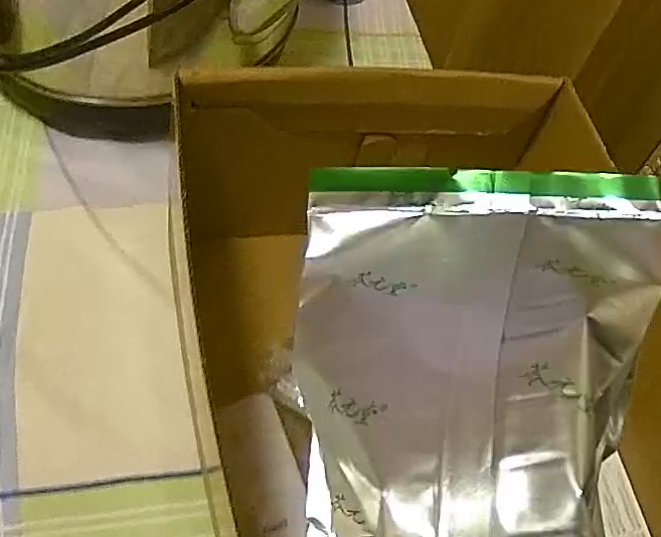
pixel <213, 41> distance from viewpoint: 44.1 cm.
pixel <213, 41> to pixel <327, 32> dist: 16.6 cm.
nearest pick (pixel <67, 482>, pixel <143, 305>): Pixel <67, 482>.
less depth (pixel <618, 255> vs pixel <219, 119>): Pixel <618, 255>.
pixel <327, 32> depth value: 58.5 cm.
